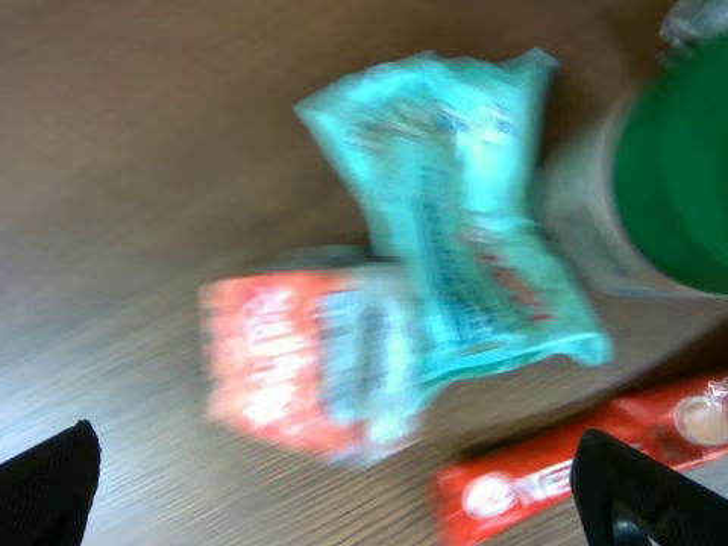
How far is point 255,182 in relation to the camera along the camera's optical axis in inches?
8.03

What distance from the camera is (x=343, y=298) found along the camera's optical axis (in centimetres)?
17.5

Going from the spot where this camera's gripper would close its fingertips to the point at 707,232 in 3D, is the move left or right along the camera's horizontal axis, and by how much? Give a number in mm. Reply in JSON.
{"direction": "right", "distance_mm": 85}

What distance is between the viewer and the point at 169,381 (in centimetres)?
20.0

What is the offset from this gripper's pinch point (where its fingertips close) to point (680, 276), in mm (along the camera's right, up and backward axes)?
(90, 33, -40)

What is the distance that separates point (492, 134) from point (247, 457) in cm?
15.6

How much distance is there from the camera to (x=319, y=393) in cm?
17.2

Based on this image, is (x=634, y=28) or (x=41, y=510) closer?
(x=41, y=510)

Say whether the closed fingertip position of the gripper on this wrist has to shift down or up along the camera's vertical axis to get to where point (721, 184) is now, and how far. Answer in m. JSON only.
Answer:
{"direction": "up", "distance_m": 0.055}

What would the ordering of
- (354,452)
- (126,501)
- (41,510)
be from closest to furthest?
(41,510) < (354,452) < (126,501)

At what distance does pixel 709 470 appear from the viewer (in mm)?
198

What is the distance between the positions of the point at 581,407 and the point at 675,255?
92 mm

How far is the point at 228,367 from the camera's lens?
17.2cm

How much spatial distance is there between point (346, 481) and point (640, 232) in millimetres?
139

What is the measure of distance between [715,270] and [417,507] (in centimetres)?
13.6

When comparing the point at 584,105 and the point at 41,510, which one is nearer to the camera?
the point at 41,510

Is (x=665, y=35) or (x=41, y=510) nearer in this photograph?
(x=41, y=510)

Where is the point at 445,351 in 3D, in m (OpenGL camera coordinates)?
(0.026, -0.025, -0.161)

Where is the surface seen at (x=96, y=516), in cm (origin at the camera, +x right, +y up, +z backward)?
(-11.1, -10.1, -19.7)

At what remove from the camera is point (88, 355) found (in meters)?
0.200

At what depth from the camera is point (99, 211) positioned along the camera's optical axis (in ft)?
0.667

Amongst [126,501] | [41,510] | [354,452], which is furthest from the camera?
[126,501]

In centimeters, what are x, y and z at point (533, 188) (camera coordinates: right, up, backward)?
(6.4, 3.2, -19.0)

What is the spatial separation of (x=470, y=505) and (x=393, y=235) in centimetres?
10.3

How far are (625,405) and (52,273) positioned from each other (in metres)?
0.240

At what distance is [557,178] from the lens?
6.93 inches

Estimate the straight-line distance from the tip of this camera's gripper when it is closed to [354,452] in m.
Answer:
0.084
